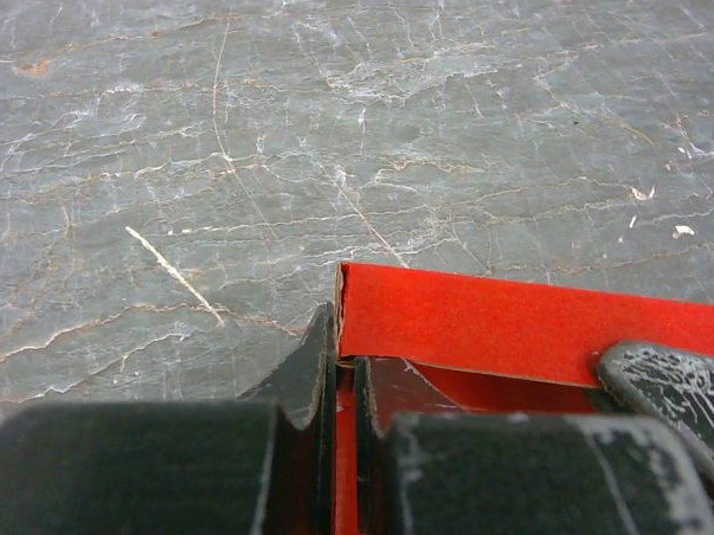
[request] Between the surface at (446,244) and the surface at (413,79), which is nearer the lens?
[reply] the surface at (446,244)
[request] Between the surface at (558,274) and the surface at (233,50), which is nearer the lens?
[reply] the surface at (558,274)
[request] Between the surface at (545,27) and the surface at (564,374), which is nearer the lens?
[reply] the surface at (564,374)
